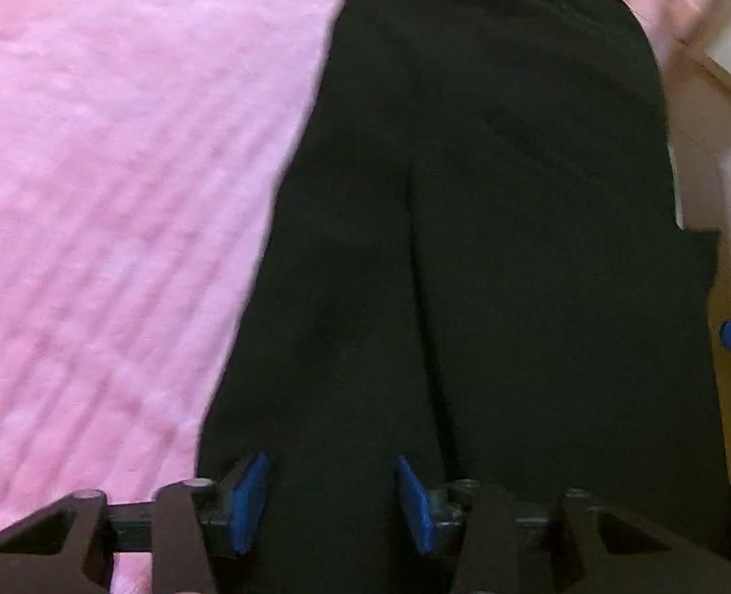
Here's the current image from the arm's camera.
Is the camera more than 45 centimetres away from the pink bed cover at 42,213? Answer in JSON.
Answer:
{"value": false}
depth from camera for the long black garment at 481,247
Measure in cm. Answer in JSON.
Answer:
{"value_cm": 23.0}
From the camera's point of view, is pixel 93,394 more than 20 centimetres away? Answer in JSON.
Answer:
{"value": false}
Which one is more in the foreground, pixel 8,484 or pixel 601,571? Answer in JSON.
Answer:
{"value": "pixel 601,571"}
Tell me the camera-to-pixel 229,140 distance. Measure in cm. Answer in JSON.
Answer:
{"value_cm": 24.0}
